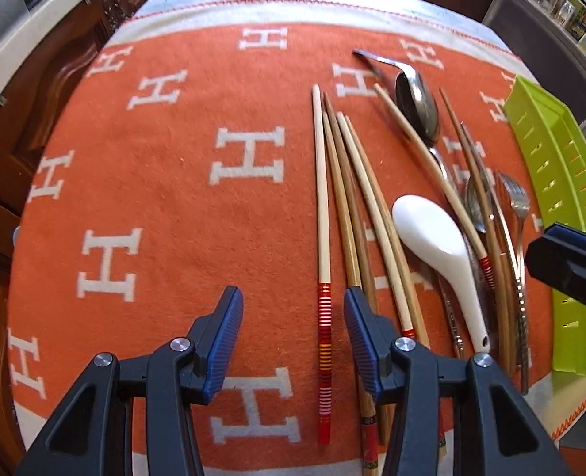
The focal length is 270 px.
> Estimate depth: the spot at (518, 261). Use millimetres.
About 146mm
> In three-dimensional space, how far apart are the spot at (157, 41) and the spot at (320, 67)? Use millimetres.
About 184mm
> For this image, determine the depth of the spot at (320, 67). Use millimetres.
About 202mm
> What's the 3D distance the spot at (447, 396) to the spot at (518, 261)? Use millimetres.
About 140mm
